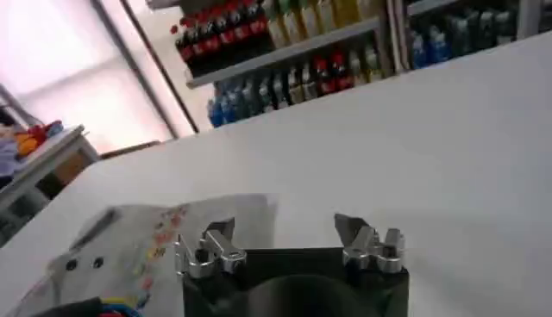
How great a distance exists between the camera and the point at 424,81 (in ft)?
1.481

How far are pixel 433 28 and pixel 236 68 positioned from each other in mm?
857

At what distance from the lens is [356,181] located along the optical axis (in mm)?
329

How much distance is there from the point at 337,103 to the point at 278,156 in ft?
0.499

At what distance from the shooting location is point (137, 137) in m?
2.434

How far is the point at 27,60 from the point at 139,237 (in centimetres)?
260.3

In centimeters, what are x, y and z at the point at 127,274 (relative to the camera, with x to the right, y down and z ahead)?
(-18.0, 13.0, 33.3)

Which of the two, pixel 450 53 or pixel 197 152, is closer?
pixel 197 152

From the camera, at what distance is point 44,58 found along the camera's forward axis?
2.102m

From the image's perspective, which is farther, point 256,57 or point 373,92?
point 256,57

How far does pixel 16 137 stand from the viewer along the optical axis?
1.110 metres

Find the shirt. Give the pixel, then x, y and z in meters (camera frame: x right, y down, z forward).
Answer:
(147, 245), at (-0.169, 0.105, 0.364)

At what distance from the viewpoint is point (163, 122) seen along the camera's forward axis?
87.46 inches

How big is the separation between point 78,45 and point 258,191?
232.3 centimetres

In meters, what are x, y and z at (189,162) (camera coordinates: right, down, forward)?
(-0.163, -0.003, 0.515)

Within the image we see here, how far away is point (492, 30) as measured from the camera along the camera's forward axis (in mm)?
1089

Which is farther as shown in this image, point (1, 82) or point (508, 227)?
point (1, 82)

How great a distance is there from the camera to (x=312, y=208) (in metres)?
0.320
